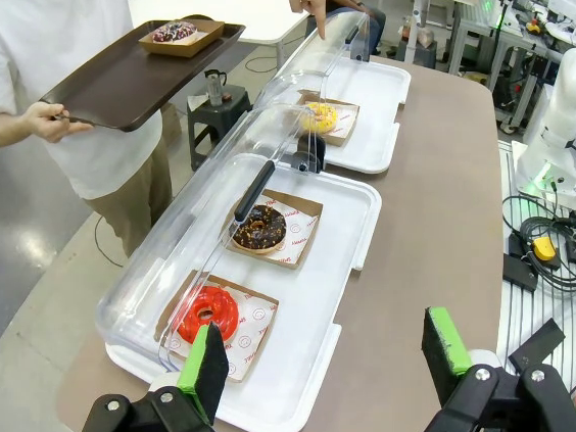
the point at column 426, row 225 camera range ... 0.638 m
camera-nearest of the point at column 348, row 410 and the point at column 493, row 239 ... The point at column 348, row 410
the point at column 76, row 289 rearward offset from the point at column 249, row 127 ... 0.960 m
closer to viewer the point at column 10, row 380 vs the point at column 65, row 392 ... The point at column 65, row 392
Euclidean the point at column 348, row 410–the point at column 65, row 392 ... 0.411 m
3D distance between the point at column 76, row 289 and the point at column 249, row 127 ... 1.414 m
